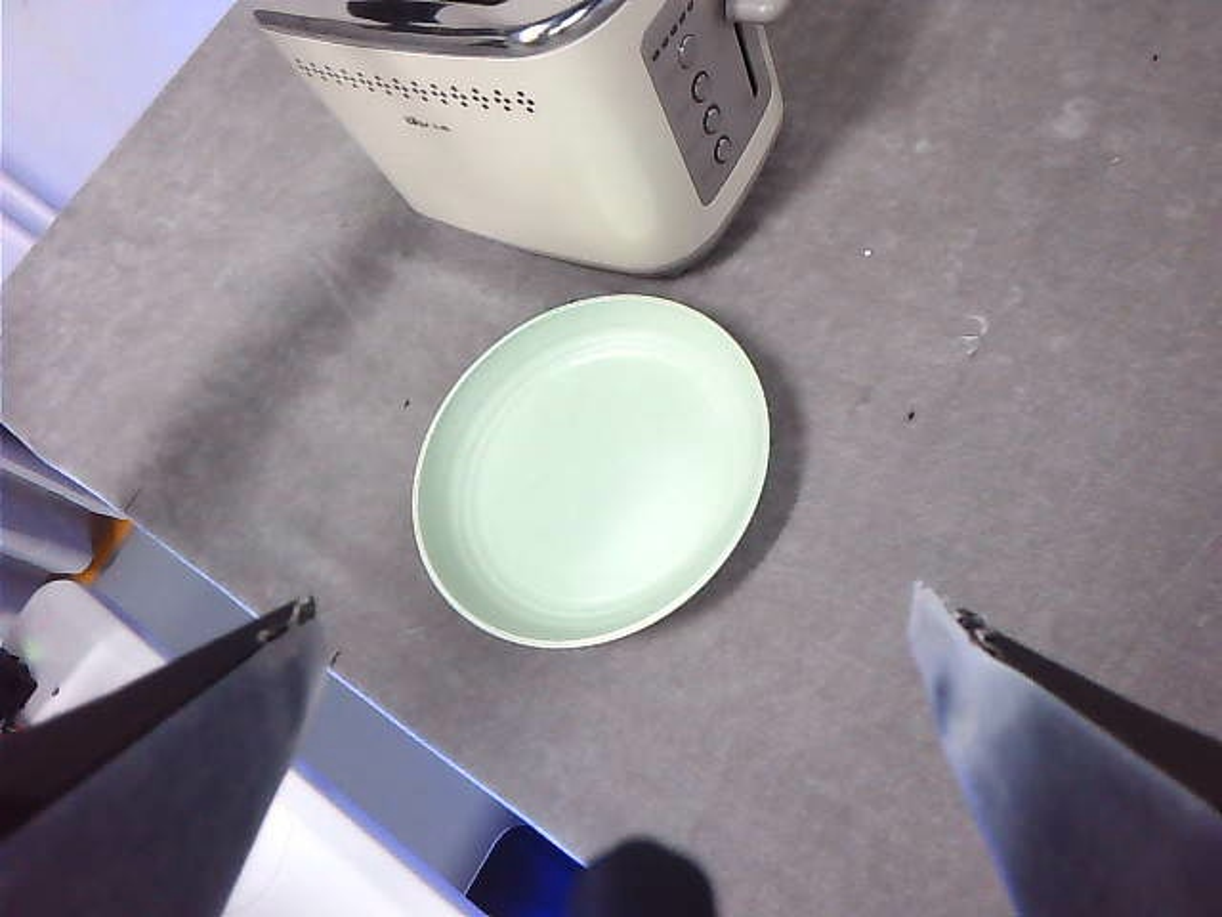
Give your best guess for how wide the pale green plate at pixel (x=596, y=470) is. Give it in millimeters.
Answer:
I'd say 197 mm.
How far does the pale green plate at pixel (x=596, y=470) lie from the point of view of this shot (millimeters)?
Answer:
Estimated at 461 mm.
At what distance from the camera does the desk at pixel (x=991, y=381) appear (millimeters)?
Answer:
408 mm, roughly.
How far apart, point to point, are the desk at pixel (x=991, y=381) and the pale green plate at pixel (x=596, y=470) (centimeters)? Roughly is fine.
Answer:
Approximately 20 cm.
